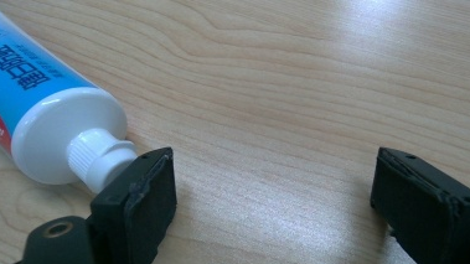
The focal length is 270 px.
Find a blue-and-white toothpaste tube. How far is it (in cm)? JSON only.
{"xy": [57, 118], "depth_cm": 8.3}
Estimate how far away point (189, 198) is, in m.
0.106
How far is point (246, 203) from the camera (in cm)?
10.5
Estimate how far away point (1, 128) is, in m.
0.083
